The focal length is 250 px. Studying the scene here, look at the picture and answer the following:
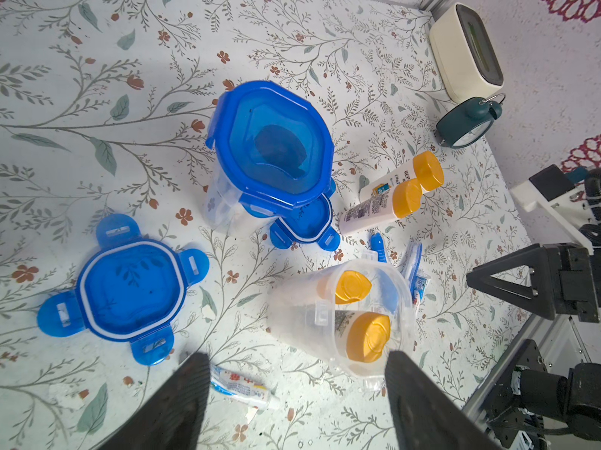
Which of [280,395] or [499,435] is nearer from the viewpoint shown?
[280,395]

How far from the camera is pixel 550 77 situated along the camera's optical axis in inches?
20.93

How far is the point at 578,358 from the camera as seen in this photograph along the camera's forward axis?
1.746 ft

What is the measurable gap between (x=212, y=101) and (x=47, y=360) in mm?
279

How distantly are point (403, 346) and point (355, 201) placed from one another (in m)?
0.22

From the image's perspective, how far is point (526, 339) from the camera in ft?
1.58

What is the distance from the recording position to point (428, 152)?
0.29m

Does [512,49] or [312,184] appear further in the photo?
[512,49]

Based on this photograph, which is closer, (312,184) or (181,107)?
(312,184)

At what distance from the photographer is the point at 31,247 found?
0.21 metres

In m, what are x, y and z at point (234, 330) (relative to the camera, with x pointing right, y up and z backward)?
(-0.067, -0.102, -0.262)

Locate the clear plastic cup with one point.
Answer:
(335, 324)

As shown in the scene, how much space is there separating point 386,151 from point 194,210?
32.3cm

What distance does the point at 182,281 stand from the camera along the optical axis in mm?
247

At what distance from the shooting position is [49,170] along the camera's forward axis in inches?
8.94

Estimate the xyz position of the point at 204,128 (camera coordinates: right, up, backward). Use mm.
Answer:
(-112, 106, -296)

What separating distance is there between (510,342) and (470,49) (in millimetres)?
566

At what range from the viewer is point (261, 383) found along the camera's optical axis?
0.857 feet
